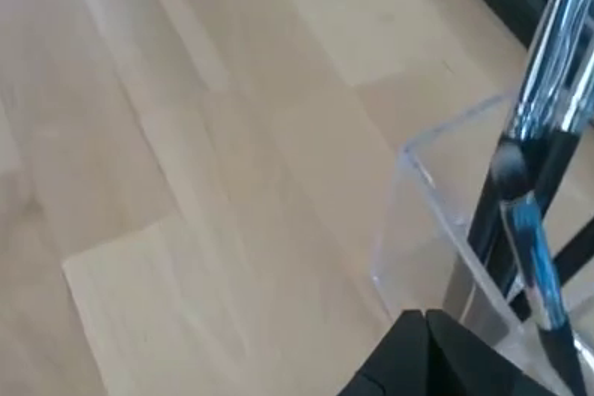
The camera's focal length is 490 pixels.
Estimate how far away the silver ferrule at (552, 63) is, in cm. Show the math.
Real size ≈ 1.1 cm
Opposite edges: (528, 55), (567, 69)
Size in the image = √((567 - 528)² + (69 - 55)²) = 41 px
Distance from the camera = focal length · real size / size in the image = 490 · 1.1 / 41 = 13.1 cm
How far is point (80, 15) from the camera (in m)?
0.23
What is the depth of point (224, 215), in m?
0.19
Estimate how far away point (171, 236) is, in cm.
18.6
